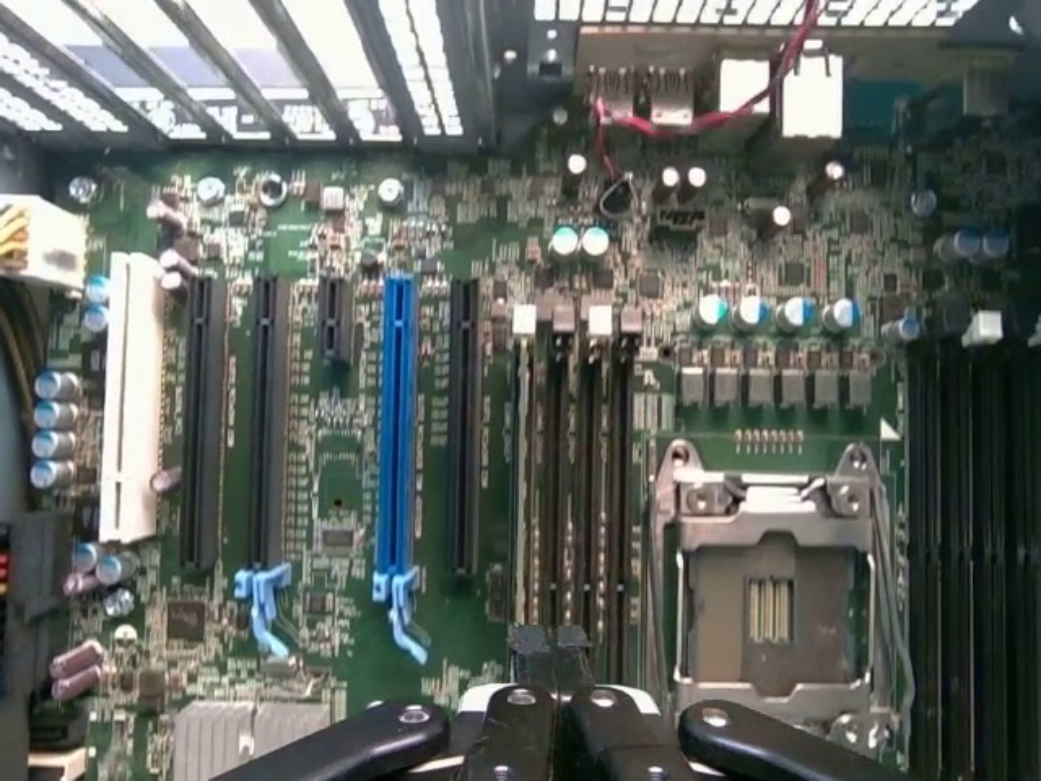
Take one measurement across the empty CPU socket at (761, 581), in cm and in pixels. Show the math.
Physical size ≈ 6.6 cm
Opposite edges: (662, 581), (875, 581)
Size in the image = 875 − 662 = 213 px
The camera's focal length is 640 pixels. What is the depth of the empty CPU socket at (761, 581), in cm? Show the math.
Distance = focal length × physical size ÷ size in the image = 640 × 6.6 ÷ 213 = 19.8 cm
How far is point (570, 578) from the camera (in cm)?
19.9
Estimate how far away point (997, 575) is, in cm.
19.8
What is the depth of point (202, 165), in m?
0.21
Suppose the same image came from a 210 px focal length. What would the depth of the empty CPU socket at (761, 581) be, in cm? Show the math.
Distance = focal length × physical size ÷ size in the image = 210 × 6.6 ÷ 213 = 6.5 cm
